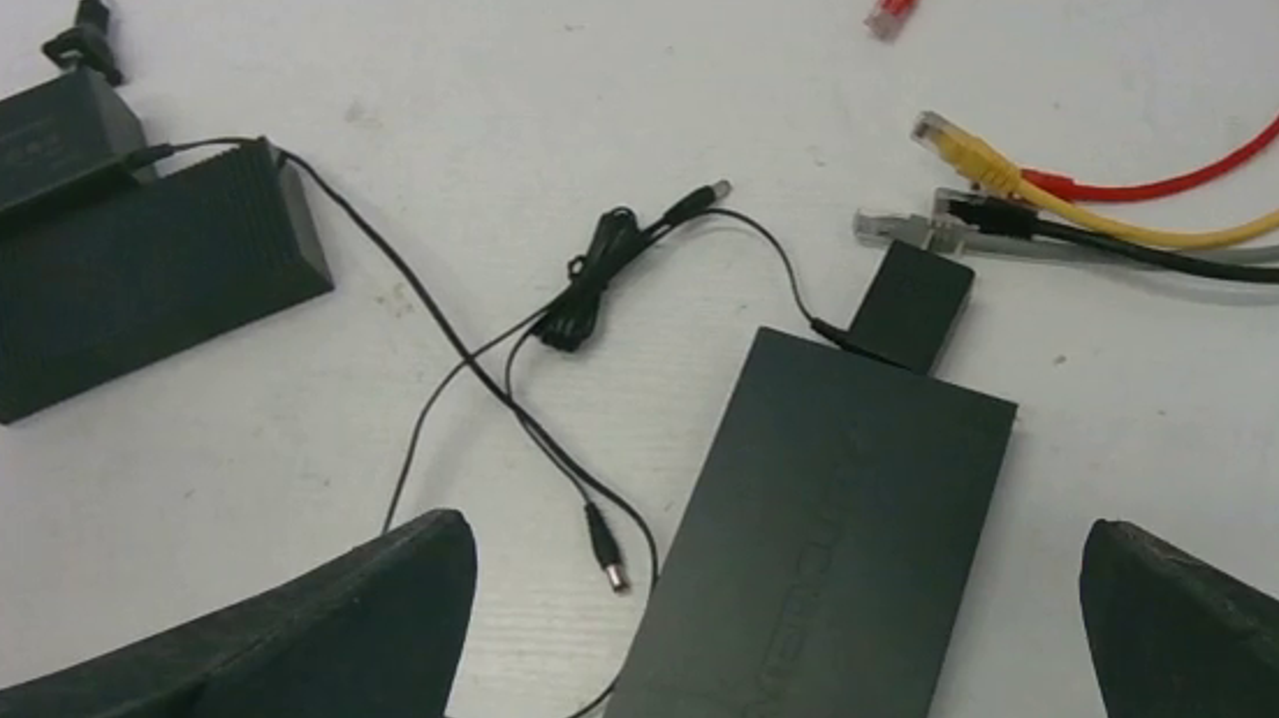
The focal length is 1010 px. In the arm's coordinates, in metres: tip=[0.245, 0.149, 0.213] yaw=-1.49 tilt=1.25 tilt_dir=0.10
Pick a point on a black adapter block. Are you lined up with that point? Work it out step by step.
Black adapter block: pixel (96, 290)
Going straight down, the gripper lands at: (807, 680)
Gap right in the image ≈ -0.278 m
Gap up in the image ≈ 0.149 m
Image right, in the arm's axes = (cos(yaw), sin(yaw)) = (cos(-1.49), sin(-1.49)) = (0.081, -0.997)
Image up, in the arm's axes = (-sin(yaw), cos(yaw)) = (0.997, 0.081)
Move = gap right × image right + gap up × image up = -0.278 × (0.081, -0.997) + 0.149 × (0.997, 0.081) = (0.126, 0.289) m
Goal = tip + move = (0.245, 0.149) + (0.126, 0.289) = (0.371, 0.438) m
Distance to move = √(0.126² + 0.289²) = 0.315 m
Lined up (within 0.02 m)? 0.315 ≥ 0.02, so no
